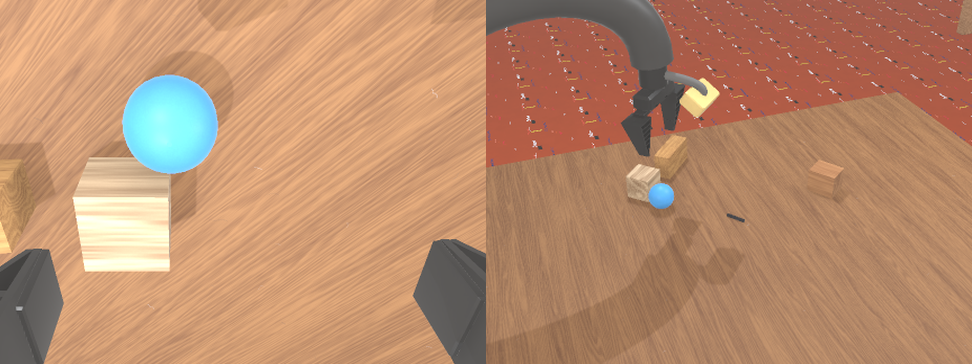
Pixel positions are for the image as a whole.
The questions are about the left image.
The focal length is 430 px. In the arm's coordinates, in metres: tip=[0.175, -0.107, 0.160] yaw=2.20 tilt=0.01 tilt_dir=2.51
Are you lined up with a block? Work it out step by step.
Block: at (123, 215)
Going straight down, the gripper lands at: (210, 107)
Gap right in the image ≈ -0.044 m
Gap up in the image ≈ -0.047 m
Image right, in the arm's axes = (cos(yaw), sin(yaw)) = (cos(2.20), sin(2.20)) = (-0.589, 0.808)
Image up, in the arm's axes = (-sin(yaw), cos(yaw)) = (-0.808, -0.589)
Move = gap right · image right + gap up · image up = -0.044 · (-0.589, 0.808) + (-0.047) · (-0.808, -0.589) = (0.064, -0.008) m
Goal = tip + move = (0.175, -0.107) + (0.064, -0.008) = (0.239, -0.115) m
Distance to move = √(0.064² + (-0.008)²) = 0.064 m
Lined up (within 0.02 m)? 0.064 ≥ 0.02, so no
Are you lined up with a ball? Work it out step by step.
Ball: at (170, 124)
Going straight down, the gripper lands at: (210, 107)
Gap right in the image ≈ -0.018 m
Gap up in the image ≈ -0.001 m
Image right, in the arm's axes = (cos(yaw), sin(yaw)) = (cos(2.20), sin(2.20)) = (-0.589, 0.808)
Image up, in the arm's axes = (-sin(yaw), cos(yaw)) = (-0.808, -0.589)
Move = gap right · image right + gap up · image up = -0.018 · (-0.589, 0.808) + (-0.001) · (-0.808, -0.589) = (0.011, -0.014) m
Goal = tip + move = (0.175, -0.107) + (0.011, -0.014) = (0.186, -0.121) m
Distance to move = √(0.011² + (-0.014)²) = 0.018 m
Lined up (within 0.02 m)? 0.018 < 0.02, so yes
